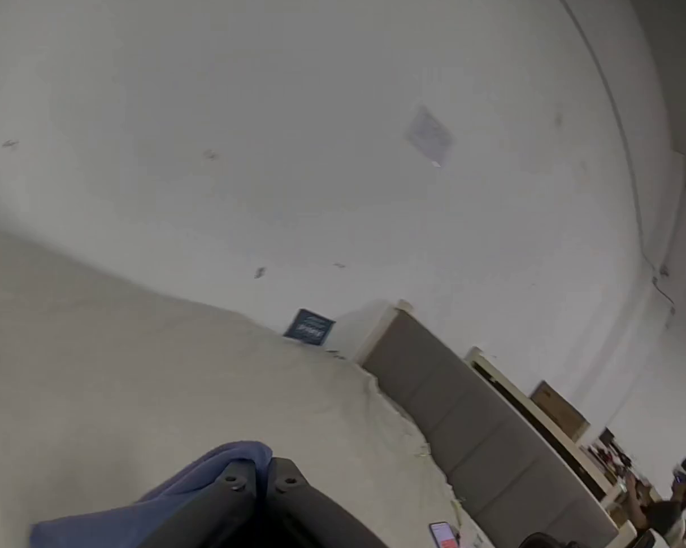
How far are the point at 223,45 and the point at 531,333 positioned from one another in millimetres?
2468

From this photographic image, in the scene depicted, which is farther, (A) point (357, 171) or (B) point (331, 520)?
(A) point (357, 171)

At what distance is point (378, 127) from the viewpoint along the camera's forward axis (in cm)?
110.5

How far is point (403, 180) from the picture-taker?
1.227 meters

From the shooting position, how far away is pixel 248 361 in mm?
837

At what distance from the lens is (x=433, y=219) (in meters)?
1.360

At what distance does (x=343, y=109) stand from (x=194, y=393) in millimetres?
984

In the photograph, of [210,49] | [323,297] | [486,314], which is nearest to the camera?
[210,49]

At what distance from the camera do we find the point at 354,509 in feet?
1.739

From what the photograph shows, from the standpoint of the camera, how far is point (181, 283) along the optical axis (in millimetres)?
979

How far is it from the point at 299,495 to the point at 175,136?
101.1 centimetres

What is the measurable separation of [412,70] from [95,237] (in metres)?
1.263

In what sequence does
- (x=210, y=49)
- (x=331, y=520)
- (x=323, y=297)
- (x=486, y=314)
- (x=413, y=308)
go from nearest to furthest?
1. (x=331, y=520)
2. (x=210, y=49)
3. (x=323, y=297)
4. (x=413, y=308)
5. (x=486, y=314)

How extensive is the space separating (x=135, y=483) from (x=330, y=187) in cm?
102.2

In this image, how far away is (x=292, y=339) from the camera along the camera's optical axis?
1184mm

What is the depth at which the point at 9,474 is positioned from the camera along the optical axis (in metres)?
0.176

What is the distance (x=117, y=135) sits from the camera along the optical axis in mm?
737

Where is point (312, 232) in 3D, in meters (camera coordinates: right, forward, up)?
(-0.106, 1.140, 0.148)

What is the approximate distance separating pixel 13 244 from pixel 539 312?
2836 mm

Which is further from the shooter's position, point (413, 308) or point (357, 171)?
point (413, 308)

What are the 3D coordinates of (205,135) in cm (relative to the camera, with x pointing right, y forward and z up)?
(-39.0, 86.5, 43.8)

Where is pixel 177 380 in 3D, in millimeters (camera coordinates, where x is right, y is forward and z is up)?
(-339, 572, -219)

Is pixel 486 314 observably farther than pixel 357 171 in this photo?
Yes
